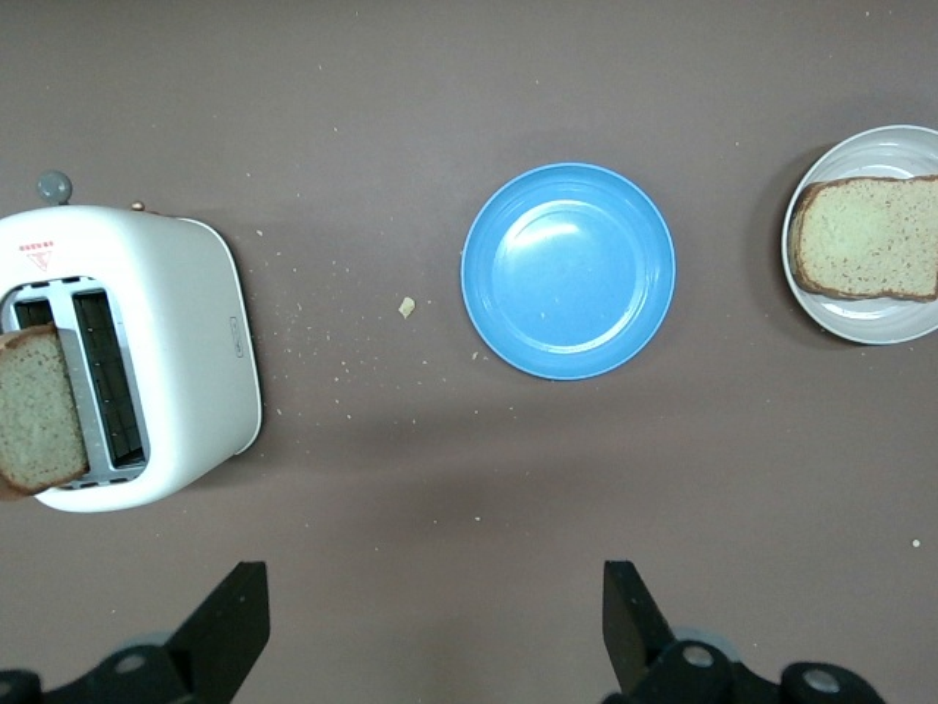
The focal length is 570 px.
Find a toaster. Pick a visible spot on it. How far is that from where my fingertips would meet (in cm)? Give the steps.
Where the fingertips would meet: pixel (438, 573), depth ≈ 16.4 cm
Toaster: pixel (138, 289), depth ≈ 39.4 cm
Ahead = object depth − fingertip depth = 39.4 − 16.4 = 23.0 cm
Right of the fingertips ≈ -22.4 cm
Down from the fingertips ≈ -11.0 cm
Total distance = √(ahead² + right² + down²) = √(23.0² + (-22.4)² + (-11.0)²) = 33.9 cm
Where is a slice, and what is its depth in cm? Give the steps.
Location: (865, 233)
Edges: (863, 178), (863, 298)
Size in the image = 298 − 178 = 120 px
Real size ≈ 11.0 cm
Distance = focal length × real size ÷ size in the image = 570 × 11.0 ÷ 120 = 52.2 cm
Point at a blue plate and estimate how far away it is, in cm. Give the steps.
Location: (567, 255)
Edges: (568, 163), (568, 379)
Size in the image = 379 − 163 = 216 px
Real size ≈ 20.0 cm
Distance = focal length × real size ÷ size in the image = 570 × 20.0 ÷ 216 = 52.8 cm
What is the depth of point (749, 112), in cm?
53.1
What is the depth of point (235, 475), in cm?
57.6
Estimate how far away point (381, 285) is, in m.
0.55
